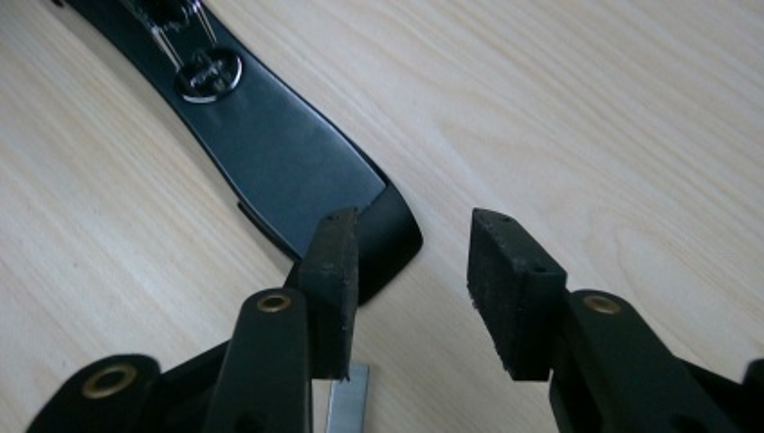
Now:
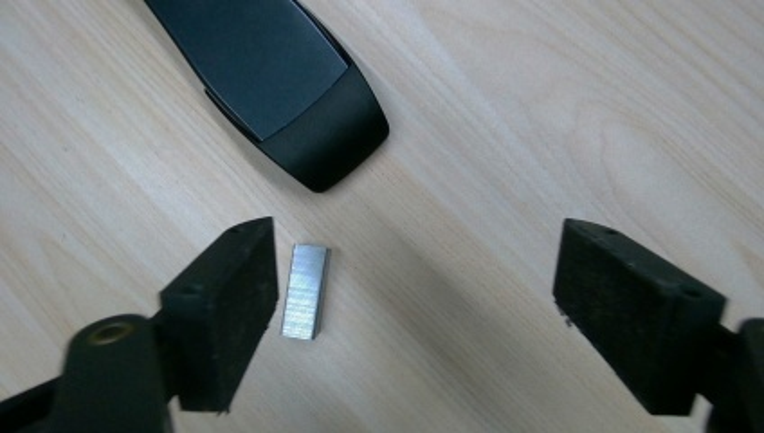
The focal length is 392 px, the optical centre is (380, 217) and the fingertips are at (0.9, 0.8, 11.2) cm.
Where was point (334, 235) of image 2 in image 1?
[371, 350]
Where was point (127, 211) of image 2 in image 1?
[141, 332]
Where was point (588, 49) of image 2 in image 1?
[592, 162]
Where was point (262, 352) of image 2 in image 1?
out of view
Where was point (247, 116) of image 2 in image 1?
[285, 230]
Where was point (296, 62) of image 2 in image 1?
[335, 180]
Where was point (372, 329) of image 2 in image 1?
out of view
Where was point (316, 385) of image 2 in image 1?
out of view
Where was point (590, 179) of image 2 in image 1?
[611, 282]
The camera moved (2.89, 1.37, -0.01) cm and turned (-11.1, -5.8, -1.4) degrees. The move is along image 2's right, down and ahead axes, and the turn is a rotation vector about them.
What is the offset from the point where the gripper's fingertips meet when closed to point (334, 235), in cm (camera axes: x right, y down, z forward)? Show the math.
Match in image 1: (371, 350)
Lens distortion: small
Without the rotation = (371, 350) rotated by (11.1, 5.8, 1.4) degrees = (408, 270)
Parallax in x = 408 - 334 = 74 px
Pixels from centre = 408 - 380 = 28 px
Depth = (focal length * move right - pixels from centre * move ahead) / parallax = (392 * 2.89 - 28 * (-0.01)) / 74 = (1132.88 - (-0.28)) / 74 = 1133.16 / 74 = 15.3 cm
Right of the camera = (x - centre x) * depth / focal length = (334 - 380) * 15.3 / 392 = -1.8 cm
Down from the camera = (y - centre y) * depth / focal length = (235 - 217) * 15.3 / 392 = 0.7 cm
Offset = (right, down, depth) - fingertips = (-1.8, 0.7, 15.3) - (0.9, 0.8, 11.2) = (-2.7, -0.1, 4.1) cm
Between the fingers? no
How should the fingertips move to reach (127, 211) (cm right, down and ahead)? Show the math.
Match in image 1: (141, 332)
Lens distortion: small
Without the rotation = (141, 332) rotated by (11.1, 5.8, 1.4) degrees = (198, 244)
Parallax in x = 198 - 127 = 71 px
Pixels from centre = 198 - 380 = -182 px
Depth = (focal length * move right - pixels from centre * move ahead) / parallax = (392 * 2.89 - (-182) * (-0.01)) / 71 = (1132.88 - 1.82) / 71 = 1131.06 / 71 = 15.9 cm
Right of the camera = (x - centre x) * depth / focal length = (127 - 380) * 15.9 / 392 = -10.3 cm
Down from the camera = (y - centre y) * depth / focal length = (211 - 217) * 15.9 / 392 = -0.2 cm
Offset = (right, down, depth) - fingertips = (-10.3, -0.2, 15.9) - (0.9, 0.8, 11.2) = (-11.2, -1.0, 4.7) cm
Between the fingers? no
